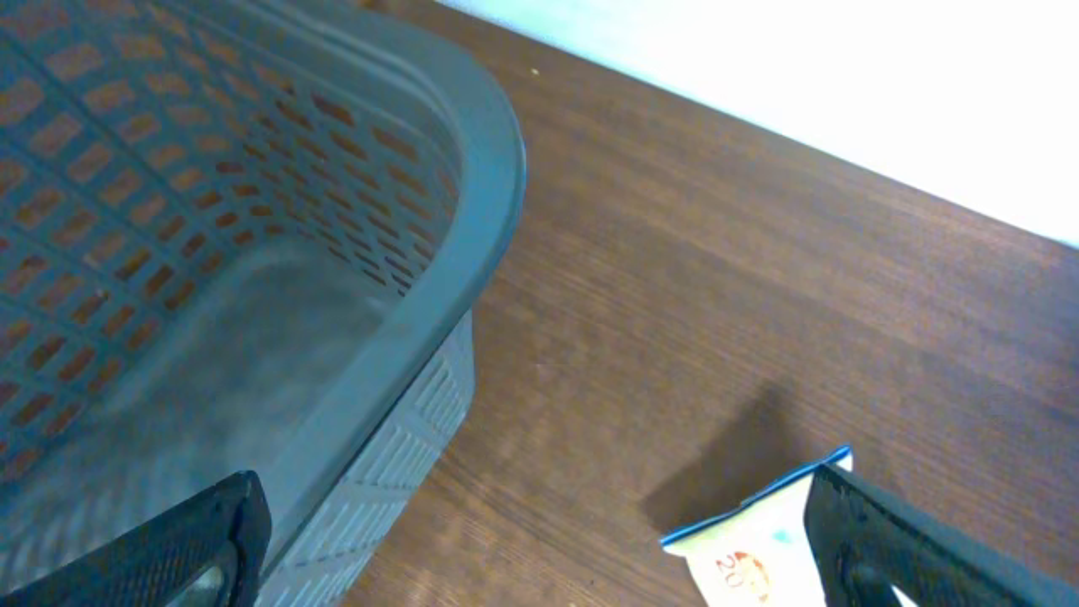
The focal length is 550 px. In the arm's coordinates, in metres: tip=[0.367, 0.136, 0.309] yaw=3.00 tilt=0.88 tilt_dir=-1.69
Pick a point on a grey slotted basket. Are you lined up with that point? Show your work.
Grey slotted basket: at (263, 150)
Where the gripper would land, going straight down: (554, 536)
Error right in the picture ≈ -0.178 m
Error up in the picture ≈ 0.216 m
Picture right, in the arm's axes = (cos(yaw), sin(yaw)) = (cos(3.00), sin(3.00)) = (-0.990, 0.141)
Picture up, in the arm's axes = (-sin(yaw), cos(yaw)) = (-0.141, -0.990)
Move = error right · picture right + error up · picture up = -0.178 · (-0.990, 0.141) + 0.216 · (-0.141, -0.990) = (0.146, -0.239) m
Goal = tip + move = (0.367, 0.136) + (0.146, -0.239) = (0.513, -0.103) m
Length of the move = √(0.146² + (-0.239)²) = 0.280 m
Lined up (within 0.02 m)? 0.280 ≥ 0.02, so no
